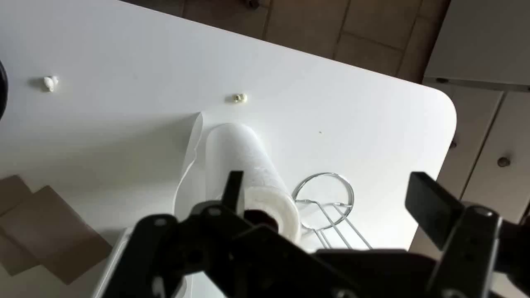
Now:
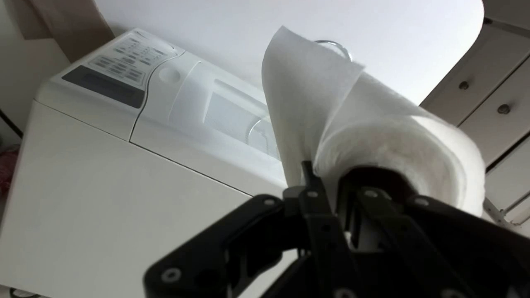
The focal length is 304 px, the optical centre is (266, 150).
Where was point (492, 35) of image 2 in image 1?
[454, 92]
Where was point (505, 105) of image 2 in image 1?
[504, 158]
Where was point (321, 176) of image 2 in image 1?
on the gripper
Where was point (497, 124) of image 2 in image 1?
[504, 178]
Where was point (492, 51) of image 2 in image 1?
[462, 107]
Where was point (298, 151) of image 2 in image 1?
moved
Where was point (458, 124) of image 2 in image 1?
[464, 184]
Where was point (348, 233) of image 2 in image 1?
on the gripper
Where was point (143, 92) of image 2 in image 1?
out of view
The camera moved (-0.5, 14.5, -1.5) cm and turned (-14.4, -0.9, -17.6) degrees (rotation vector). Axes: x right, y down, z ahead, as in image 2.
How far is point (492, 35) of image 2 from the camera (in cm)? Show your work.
Same point in image 1: (454, 92)
Lens distortion: small
With the camera's turn undone = (454, 92) rotated by (14.4, 0.9, 17.6) degrees = (493, 75)
Parallax in y = 75 - 35 = 40 px
Pixels from centre = 75 - 150 = -75 px
Depth = (focal length * move down - pixels from centre * move ahead) / parallax = (304 * 14.5 - (-75) * (-1.5)) / 40 = (4408 - 112.5) / 40 = 4295.5 / 40 = 107.4 cm
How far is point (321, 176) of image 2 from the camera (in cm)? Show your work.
Same point in image 1: it moves with the camera, so can't triangulate
Depth by eye ~ 15.4 cm
